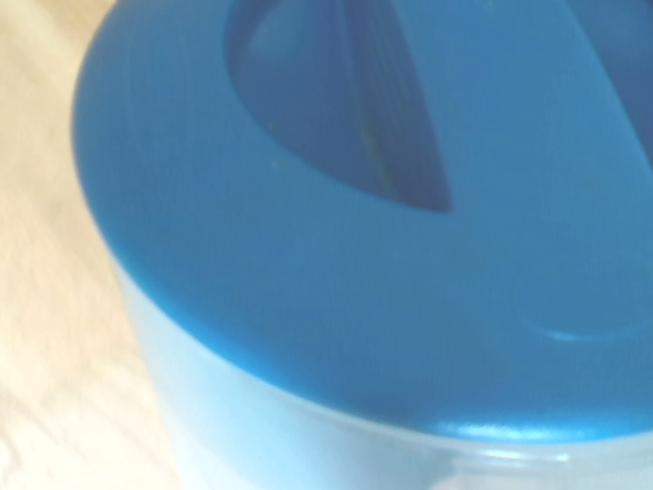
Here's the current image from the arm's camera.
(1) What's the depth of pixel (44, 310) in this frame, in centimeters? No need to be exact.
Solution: 37 centimeters.
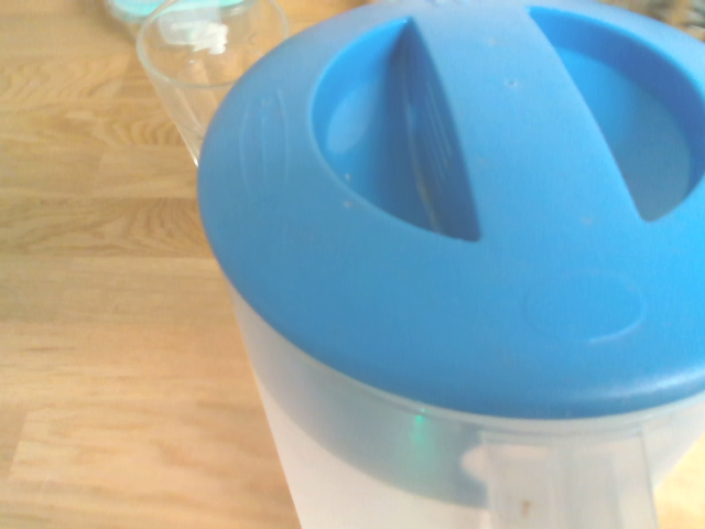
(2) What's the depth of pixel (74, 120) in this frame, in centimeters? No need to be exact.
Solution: 54 centimeters.
